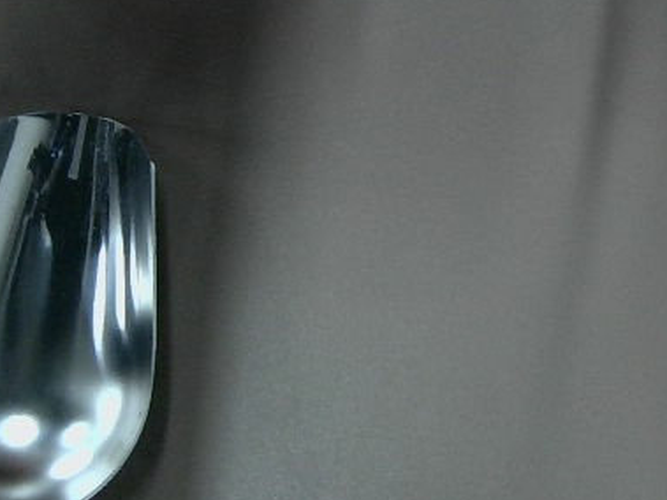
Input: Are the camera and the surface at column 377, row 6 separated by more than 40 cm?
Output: no
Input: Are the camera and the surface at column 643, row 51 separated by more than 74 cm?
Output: no
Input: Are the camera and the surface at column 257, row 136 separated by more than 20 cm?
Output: yes
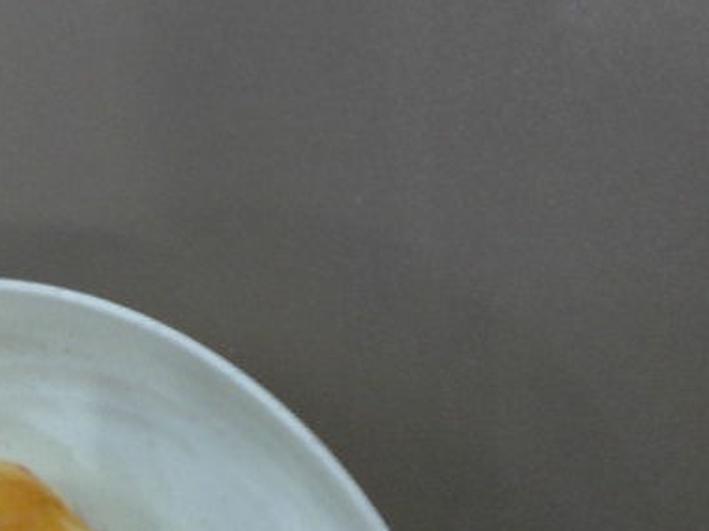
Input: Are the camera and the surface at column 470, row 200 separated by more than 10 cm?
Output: yes
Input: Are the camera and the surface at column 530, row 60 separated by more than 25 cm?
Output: no
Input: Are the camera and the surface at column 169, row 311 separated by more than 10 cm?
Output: yes
